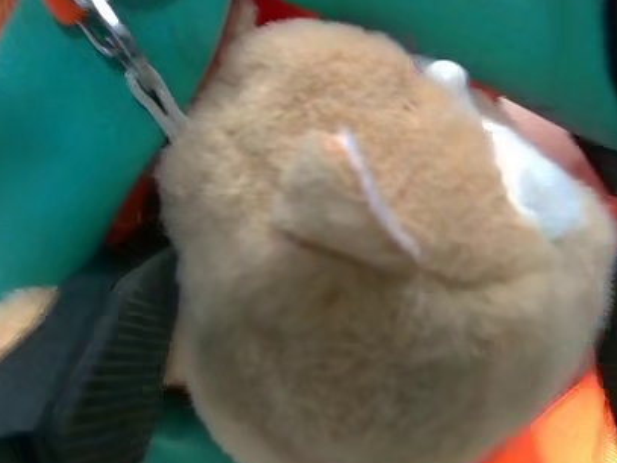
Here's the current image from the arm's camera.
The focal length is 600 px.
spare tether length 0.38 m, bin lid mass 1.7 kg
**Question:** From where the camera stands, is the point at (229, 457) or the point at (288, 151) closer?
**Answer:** Should be the point at (288, 151).

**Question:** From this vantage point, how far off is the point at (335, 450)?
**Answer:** The point at (335, 450) sits about 8.1 centimetres away.

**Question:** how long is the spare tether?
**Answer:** 0.38 m

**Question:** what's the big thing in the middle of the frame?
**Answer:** a tan plush toy

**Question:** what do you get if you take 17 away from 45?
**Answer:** 45 minus 17 is 28.

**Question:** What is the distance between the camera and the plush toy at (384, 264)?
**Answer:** The depth is 7.4 centimetres.

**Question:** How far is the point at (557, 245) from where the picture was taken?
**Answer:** 7.7 centimetres from the camera.

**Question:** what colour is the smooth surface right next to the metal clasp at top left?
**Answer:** green

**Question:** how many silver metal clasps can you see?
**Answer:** There is one silver metal clasp.

